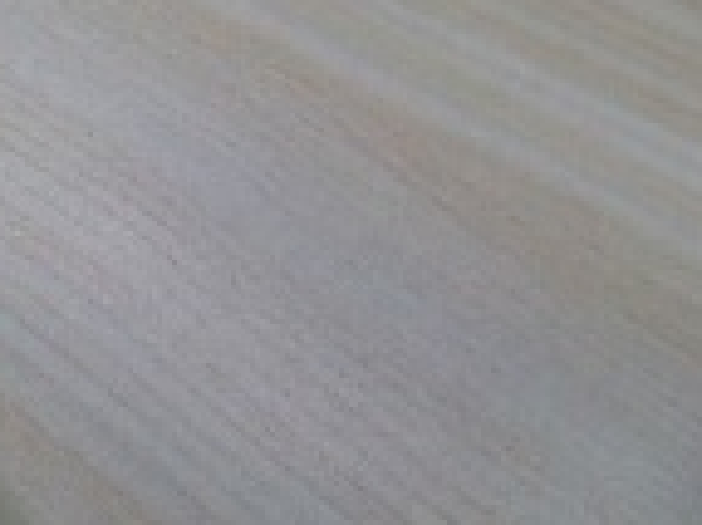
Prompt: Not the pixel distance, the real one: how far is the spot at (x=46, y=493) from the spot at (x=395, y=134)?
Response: 2.2 inches.

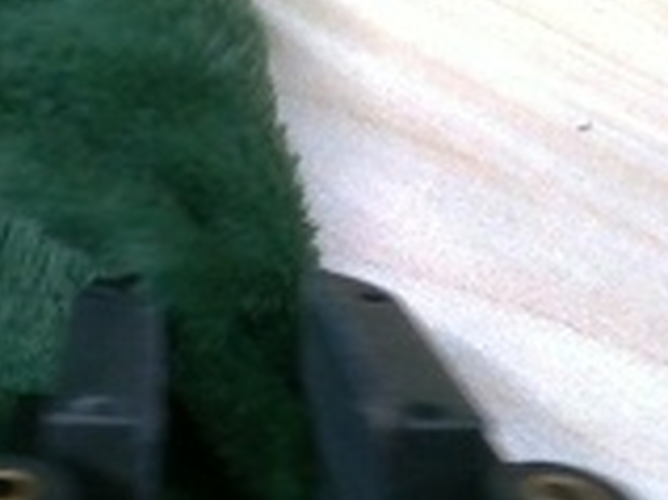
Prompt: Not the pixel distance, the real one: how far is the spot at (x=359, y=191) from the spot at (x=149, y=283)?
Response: 2.3 inches.

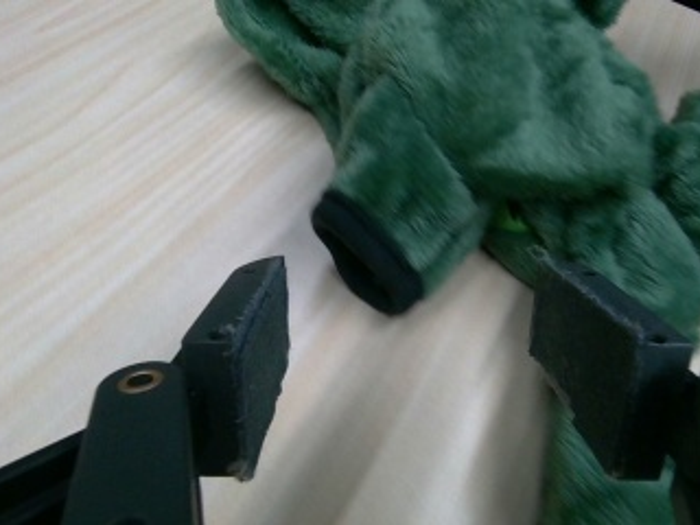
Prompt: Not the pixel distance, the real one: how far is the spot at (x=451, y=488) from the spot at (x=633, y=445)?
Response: 3.3 inches.

